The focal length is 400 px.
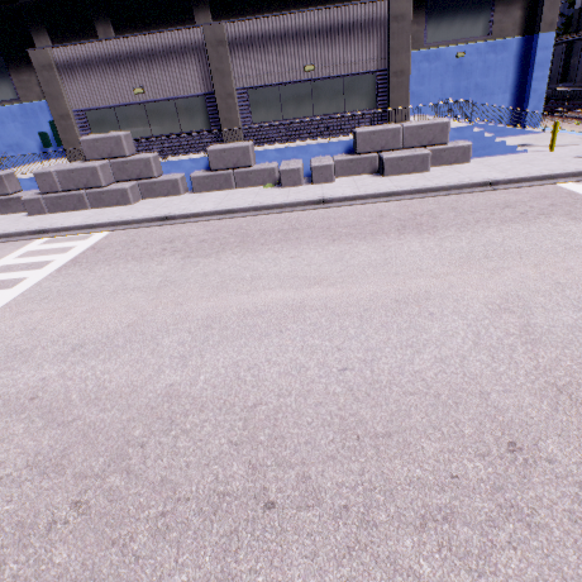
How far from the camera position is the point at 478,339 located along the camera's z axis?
630 cm

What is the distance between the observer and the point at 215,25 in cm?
1892

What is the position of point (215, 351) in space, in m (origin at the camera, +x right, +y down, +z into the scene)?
(-1.30, 1.07, 6.96)

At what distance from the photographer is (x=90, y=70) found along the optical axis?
20.0 metres

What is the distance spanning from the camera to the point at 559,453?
13.6 ft

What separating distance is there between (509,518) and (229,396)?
372cm

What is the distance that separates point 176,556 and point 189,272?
7799 millimetres

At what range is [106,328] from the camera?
27.2 feet

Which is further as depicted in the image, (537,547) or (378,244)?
(378,244)

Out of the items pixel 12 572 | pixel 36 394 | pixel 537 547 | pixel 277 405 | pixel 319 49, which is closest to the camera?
pixel 537 547

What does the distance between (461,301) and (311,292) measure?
296 centimetres

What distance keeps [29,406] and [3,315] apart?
4497mm

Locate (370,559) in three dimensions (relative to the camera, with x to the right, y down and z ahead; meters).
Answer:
(0.71, 2.41, 3.37)

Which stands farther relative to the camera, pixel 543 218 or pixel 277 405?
pixel 543 218

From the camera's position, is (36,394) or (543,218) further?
(543,218)

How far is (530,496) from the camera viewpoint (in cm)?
373

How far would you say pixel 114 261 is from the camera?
12352 millimetres

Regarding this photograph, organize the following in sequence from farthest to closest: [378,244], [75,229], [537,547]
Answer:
1. [75,229]
2. [378,244]
3. [537,547]

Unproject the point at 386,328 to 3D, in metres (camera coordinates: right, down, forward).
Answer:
(1.66, 0.68, 6.96)

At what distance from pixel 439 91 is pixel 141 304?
2552cm

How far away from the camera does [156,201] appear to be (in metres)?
18.7

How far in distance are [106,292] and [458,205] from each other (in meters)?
10.9

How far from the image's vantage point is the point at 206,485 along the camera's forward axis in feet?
14.3
